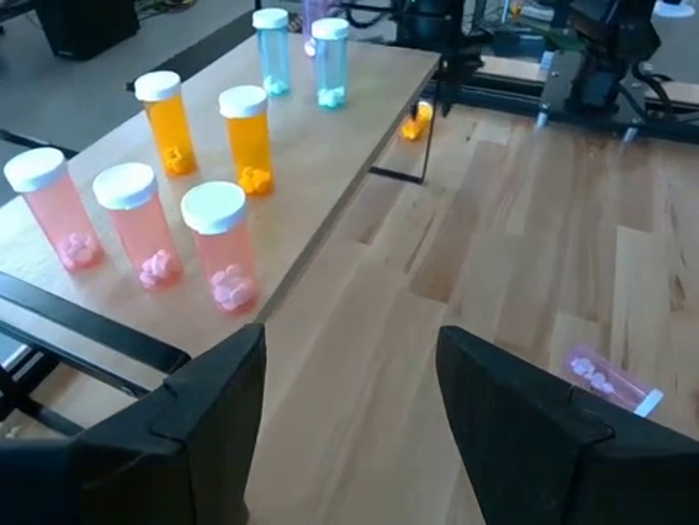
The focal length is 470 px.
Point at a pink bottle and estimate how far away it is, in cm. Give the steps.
Location: (38, 168)
Endpoints: (25, 152), (97, 263)
Span in the image = √((97 - 25)² + (263 - 152)²) = 132 px
Physical span ≈ 6.5 cm
Depth = focal length · physical span / span in the image = 470 · 6.5 / 132 = 23.1 cm
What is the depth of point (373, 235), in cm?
48.7
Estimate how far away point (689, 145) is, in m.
0.578
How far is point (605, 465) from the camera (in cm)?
5.6
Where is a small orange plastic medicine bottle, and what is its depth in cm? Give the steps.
Location: (158, 86)
Endpoints: (154, 71), (175, 176)
Span in the image = √((175 - 154)² + (176 - 71)²) = 107 px
Physical span ≈ 6.6 cm
Depth = focal length · physical span / span in the image = 470 · 6.6 / 107 = 29.0 cm
